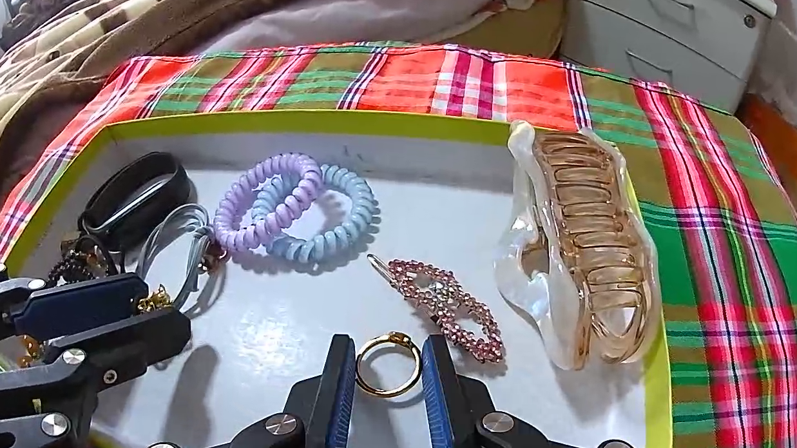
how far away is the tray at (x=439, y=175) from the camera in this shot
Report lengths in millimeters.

175

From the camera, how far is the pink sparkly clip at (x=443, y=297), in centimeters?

13.8

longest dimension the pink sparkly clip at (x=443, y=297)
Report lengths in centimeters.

5.0

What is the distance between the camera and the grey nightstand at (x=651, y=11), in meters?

0.493

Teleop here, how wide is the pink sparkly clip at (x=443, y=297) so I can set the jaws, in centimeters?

1.6

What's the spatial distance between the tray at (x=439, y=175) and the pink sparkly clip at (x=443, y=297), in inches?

2.4

